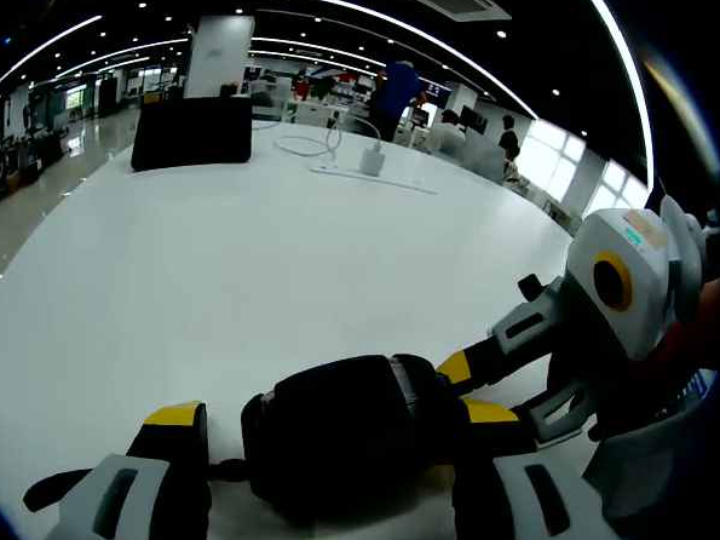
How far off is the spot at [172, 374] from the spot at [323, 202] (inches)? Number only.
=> 11.3
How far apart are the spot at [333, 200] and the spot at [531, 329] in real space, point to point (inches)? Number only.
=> 12.1
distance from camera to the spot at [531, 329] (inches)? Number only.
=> 5.2
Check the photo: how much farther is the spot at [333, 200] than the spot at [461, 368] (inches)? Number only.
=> 8.8
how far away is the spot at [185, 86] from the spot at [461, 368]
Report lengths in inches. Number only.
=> 233.4
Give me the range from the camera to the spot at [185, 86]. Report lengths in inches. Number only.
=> 127.1
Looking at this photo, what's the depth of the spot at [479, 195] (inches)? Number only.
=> 30.4
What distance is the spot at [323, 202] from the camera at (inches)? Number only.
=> 13.7
